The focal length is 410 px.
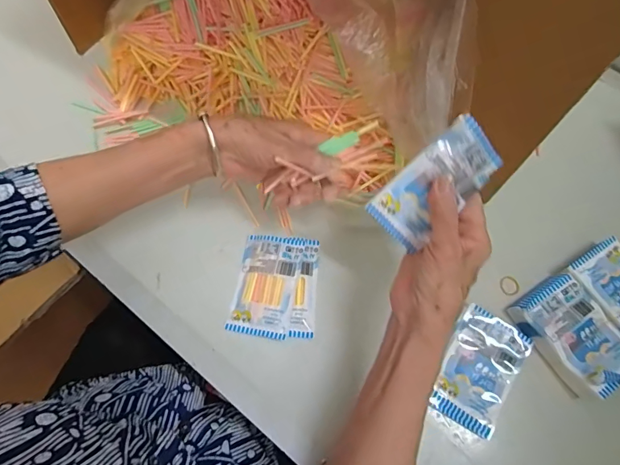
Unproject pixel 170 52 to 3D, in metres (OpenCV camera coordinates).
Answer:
(-0.170, -0.220, 0.511)

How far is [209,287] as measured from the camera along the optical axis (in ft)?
1.446

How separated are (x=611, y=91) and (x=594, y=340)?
0.339 metres

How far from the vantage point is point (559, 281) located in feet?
1.379

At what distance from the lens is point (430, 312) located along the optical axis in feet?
1.017

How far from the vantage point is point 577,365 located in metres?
0.389

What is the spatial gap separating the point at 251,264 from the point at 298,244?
54mm

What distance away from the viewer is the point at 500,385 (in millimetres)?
401

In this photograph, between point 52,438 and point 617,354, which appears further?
point 617,354

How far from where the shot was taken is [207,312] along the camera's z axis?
42.8 centimetres

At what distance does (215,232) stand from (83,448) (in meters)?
0.233

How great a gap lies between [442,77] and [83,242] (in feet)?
1.265

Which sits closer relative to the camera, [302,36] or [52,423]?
[52,423]

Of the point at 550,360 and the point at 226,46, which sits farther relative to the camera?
the point at 226,46

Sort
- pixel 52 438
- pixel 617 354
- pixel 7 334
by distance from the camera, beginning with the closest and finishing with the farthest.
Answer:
1. pixel 52 438
2. pixel 617 354
3. pixel 7 334

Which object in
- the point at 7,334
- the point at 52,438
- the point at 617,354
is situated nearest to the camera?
the point at 52,438

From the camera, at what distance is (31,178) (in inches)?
12.85

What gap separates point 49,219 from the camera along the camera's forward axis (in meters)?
0.335

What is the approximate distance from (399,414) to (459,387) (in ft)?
0.401

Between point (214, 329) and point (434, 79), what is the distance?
31.5 centimetres

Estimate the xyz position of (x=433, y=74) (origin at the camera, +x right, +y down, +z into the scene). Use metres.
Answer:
(0.107, -0.137, 0.359)

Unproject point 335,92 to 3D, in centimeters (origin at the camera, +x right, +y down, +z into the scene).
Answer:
(3.0, -16.4, 48.7)

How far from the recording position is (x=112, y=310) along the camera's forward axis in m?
0.554
